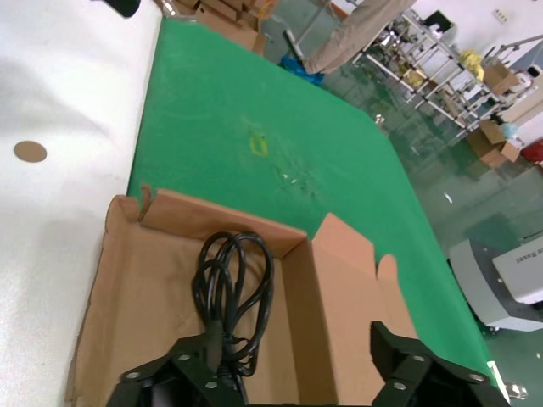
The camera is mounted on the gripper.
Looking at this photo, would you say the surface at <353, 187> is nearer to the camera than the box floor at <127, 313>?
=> no
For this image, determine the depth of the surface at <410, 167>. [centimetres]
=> 312.8 cm
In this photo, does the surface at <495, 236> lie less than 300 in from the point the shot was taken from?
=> yes
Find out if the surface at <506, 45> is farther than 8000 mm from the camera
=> no
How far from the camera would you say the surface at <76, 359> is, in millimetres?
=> 206 mm
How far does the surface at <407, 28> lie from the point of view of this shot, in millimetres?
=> 3992 mm
